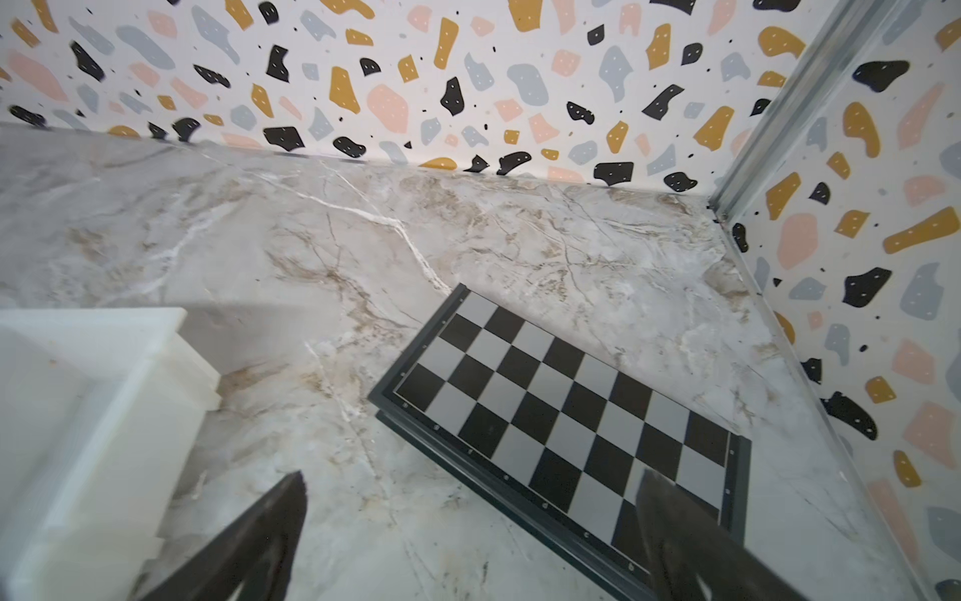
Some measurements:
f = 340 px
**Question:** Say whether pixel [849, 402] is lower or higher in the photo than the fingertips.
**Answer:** Higher.

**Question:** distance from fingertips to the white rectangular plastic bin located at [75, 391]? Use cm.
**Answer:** About 35.3 centimeters.

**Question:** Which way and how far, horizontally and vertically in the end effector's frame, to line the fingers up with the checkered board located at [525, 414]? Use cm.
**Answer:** Right: 3.5 centimeters, down: 8.9 centimeters.

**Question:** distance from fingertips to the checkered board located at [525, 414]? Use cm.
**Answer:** About 15.3 centimeters.

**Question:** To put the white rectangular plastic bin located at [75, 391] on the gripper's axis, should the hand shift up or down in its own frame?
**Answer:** Down.

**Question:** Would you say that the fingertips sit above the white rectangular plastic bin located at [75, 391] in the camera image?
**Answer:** No.

